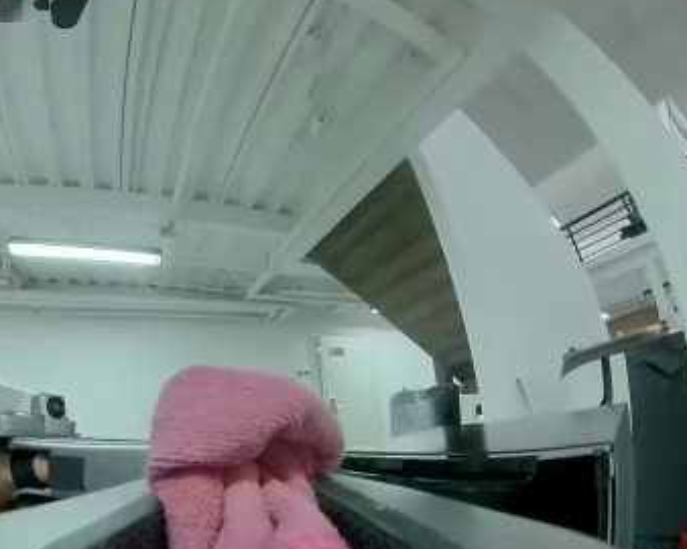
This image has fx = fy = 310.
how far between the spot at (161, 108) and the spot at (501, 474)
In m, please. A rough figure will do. 2.0 metres
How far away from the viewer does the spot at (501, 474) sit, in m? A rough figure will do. 0.3 metres
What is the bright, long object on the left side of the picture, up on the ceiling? A tube light
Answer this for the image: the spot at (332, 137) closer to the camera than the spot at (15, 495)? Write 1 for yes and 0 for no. 0
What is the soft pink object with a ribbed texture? It is a cloth, like a towel.
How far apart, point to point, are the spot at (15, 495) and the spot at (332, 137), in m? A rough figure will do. 2.2 metres
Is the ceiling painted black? No, the ceiling is white.
